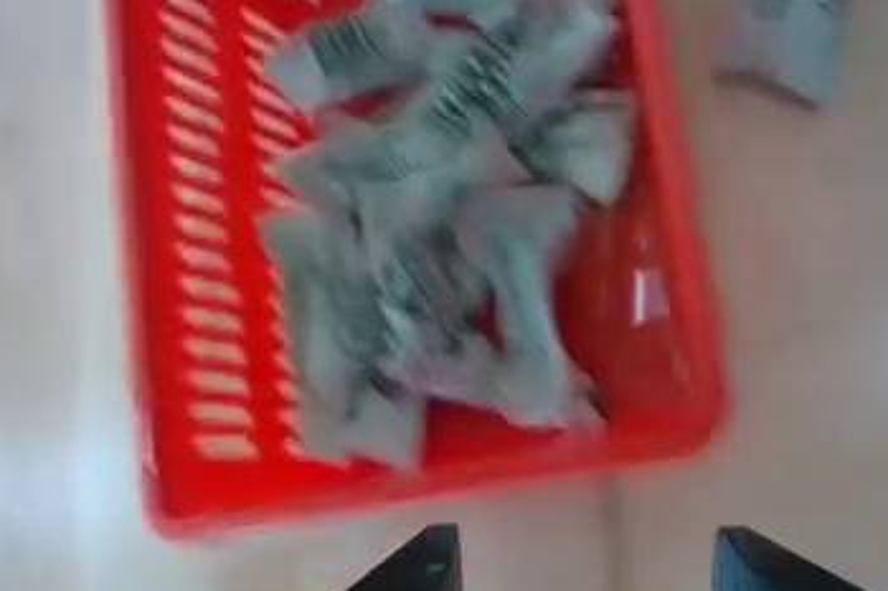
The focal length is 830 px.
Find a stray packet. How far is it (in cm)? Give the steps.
Location: (787, 39)
Opposite edges: (741, 15), (841, 32)
Size in pixels = √((841 − 741)² + (32 − 15)²) = 101 px
Actual size ≈ 2.1 cm
Depth = focal length × actual size ÷ size in pixels = 830 × 2.1 ÷ 101 = 17.3 cm
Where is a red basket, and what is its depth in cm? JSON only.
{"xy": [206, 6], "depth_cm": 19.5}
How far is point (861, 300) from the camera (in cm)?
16.9
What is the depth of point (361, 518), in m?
0.20
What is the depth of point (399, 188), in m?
0.17
